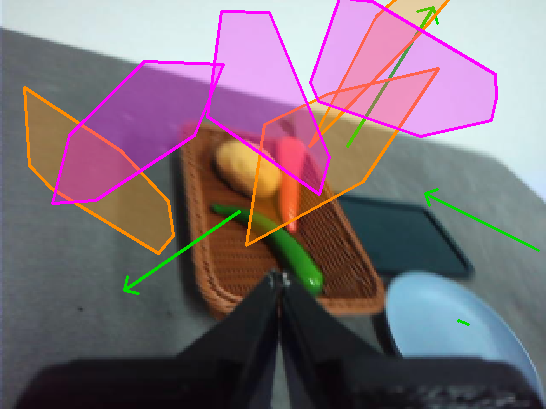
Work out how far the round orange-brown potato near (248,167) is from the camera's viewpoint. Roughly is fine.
466 mm
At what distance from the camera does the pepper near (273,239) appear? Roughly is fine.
429 mm
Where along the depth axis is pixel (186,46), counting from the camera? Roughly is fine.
690 mm
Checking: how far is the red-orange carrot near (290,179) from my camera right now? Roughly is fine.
498 mm
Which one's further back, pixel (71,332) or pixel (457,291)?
pixel (457,291)
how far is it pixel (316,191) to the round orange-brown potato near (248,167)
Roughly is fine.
97 mm
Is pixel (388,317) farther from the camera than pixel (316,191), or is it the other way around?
pixel (316,191)
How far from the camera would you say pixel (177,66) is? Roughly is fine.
712 mm
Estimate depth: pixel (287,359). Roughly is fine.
108 mm
